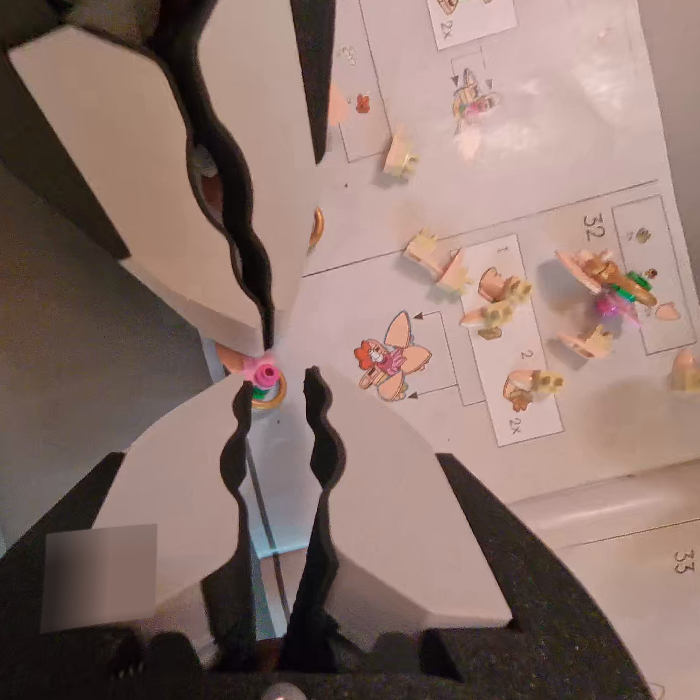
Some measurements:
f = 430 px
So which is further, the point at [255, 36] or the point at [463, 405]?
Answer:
the point at [463, 405]
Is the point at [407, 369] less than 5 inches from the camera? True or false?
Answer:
false
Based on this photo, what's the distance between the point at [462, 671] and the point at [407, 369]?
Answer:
4.7 inches
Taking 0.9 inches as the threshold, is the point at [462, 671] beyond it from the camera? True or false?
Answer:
true
